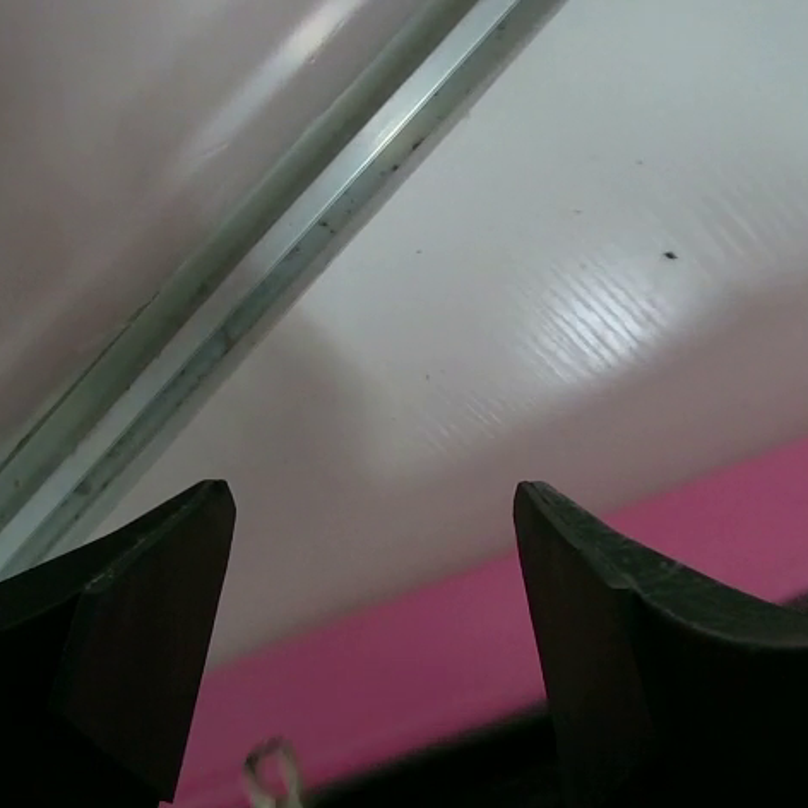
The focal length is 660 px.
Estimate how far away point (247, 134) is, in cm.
20.8
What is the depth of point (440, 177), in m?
0.219
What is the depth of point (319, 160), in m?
0.223
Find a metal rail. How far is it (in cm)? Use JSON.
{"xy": [271, 274], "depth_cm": 22.6}
